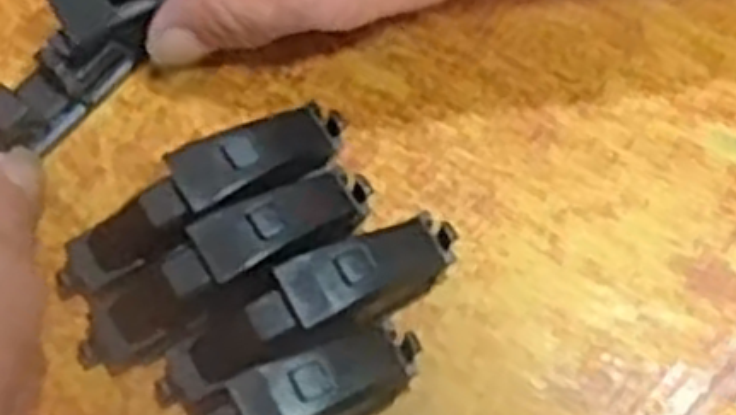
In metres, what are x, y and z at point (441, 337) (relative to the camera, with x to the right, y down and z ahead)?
(0.019, 0.034, 0.307)

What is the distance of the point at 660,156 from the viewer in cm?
32.3

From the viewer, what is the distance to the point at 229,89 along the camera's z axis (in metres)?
0.335

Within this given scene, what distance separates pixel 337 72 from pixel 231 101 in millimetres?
31

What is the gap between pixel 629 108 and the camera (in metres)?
0.329

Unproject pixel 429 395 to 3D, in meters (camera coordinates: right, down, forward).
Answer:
(0.016, 0.048, 0.302)

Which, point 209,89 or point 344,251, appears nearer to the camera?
point 344,251

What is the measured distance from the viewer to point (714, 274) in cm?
31.0

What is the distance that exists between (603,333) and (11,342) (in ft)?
0.476

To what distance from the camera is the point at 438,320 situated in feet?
1.013

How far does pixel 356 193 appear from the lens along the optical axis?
0.315m

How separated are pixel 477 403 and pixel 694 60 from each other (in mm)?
116

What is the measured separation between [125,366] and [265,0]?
0.326 ft

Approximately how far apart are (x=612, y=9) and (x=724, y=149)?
0.053 metres

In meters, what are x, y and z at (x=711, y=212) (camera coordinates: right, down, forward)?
(0.093, 0.001, 0.316)

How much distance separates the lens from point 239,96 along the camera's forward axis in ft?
1.098

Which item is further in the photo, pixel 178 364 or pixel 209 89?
pixel 209 89

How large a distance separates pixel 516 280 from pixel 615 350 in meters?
0.031

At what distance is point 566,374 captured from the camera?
0.301m

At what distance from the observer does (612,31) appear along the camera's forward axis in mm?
338
